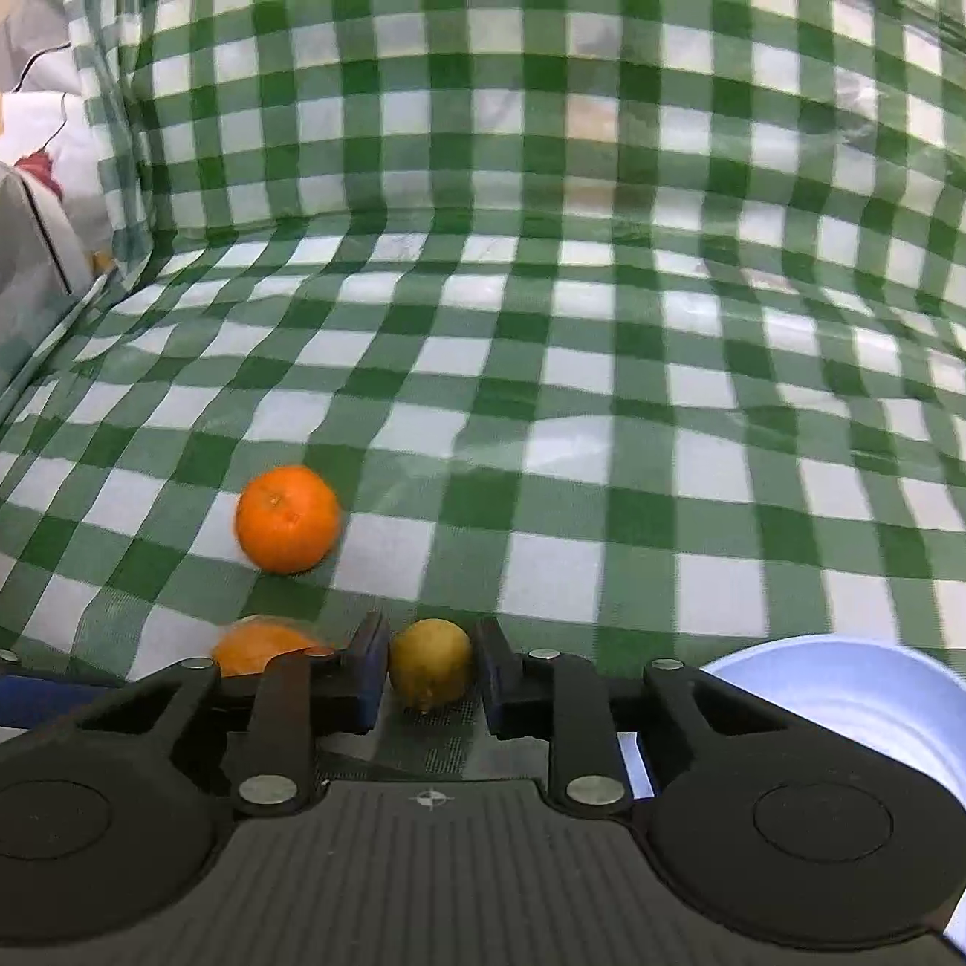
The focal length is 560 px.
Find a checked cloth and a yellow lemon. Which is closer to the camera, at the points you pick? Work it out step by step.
Checked cloth: at (586, 371), depth ≈ 25.6 cm
Yellow lemon: at (429, 663), depth ≈ 13.0 cm
Compare the depths: 13.0 < 25.6
Closer to the camera: yellow lemon
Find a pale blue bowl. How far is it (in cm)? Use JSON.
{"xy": [884, 713], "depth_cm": 12.6}
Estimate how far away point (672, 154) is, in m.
0.287
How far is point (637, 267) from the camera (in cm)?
30.4
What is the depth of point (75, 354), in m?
0.319
